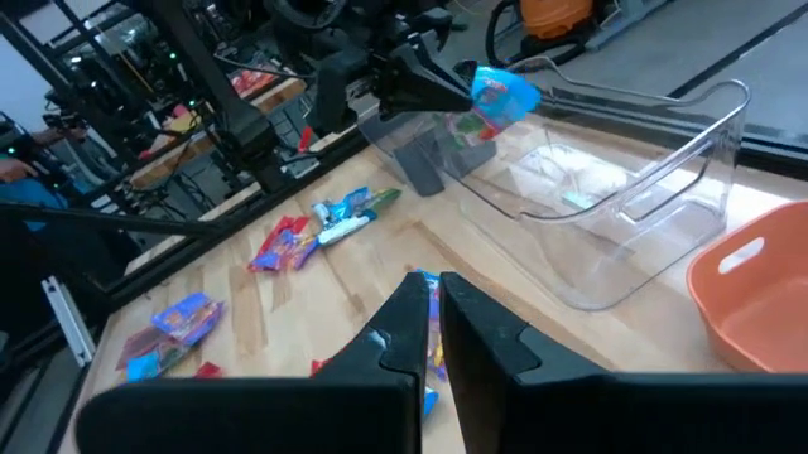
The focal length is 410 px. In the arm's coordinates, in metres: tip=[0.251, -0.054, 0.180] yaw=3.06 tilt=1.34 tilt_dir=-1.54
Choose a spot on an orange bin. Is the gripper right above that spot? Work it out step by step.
Orange bin: at (748, 275)
Going straight down, the gripper lands: below the picture
Gap right in the picture ≈ 0.142 m
Gap up in the picture ≈ 0.107 m
Picture right, in the arm's axes = (cos(yaw), sin(yaw)) = (cos(3.06), sin(3.06)) = (-0.997, 0.082)
Picture up, in the arm's axes = (-sin(yaw), cos(yaw)) = (-0.082, -0.997)
Move = gap right × picture right + gap up × picture up = 0.142 × (-0.997, 0.082) + 0.107 × (-0.082, -0.997) = (-0.150, -0.095) m
Target = tip + move = (0.251, -0.054) + (-0.150, -0.095) = (0.101, -0.149) m
Distance to move = √((-0.150)² + (-0.095)²) = 0.178 m
Lined up (within 0.02 m)? 0.178 ≥ 0.02, so no
